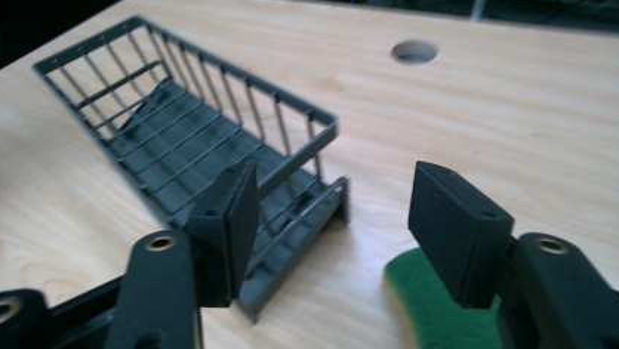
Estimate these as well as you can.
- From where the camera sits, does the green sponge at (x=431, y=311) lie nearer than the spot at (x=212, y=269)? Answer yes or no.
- no
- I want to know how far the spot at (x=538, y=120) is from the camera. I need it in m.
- About 0.273m from the camera.
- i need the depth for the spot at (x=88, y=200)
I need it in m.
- Estimated at 0.286m.
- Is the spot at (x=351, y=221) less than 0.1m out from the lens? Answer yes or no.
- no
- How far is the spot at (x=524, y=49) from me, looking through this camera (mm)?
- 336mm, roughly.
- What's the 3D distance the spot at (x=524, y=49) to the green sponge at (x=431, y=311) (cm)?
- They're about 31.2cm apart.
